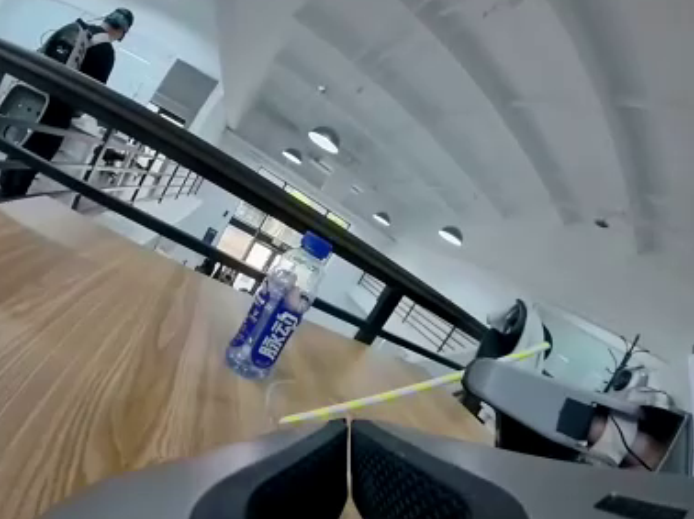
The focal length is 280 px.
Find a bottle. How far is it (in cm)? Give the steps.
Location: (283, 296)
Endpoints: (257, 292), (299, 318)
Size in pixels = √((299 - 257)² + (318 - 292)²) = 49 px
True size ≈ 6.4 cm
Distance from the camera = focal length × true size / size in pixels = 280 × 6.4 / 49 = 36.6 cm
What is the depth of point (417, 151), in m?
4.87
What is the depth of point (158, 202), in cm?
364.6
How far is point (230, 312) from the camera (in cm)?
51.2
